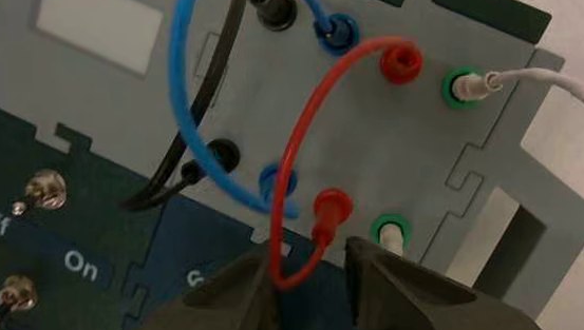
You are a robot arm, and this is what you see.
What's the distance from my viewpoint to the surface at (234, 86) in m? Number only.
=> 0.163
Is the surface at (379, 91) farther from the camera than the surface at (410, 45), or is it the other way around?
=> surface at (379, 91)
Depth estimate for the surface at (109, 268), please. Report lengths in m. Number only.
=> 0.186
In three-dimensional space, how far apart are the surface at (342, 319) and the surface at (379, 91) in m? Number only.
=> 0.088
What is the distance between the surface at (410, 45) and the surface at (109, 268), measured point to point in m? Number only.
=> 0.146
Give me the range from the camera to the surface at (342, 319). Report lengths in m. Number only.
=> 0.172
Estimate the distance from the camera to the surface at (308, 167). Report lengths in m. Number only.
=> 0.164
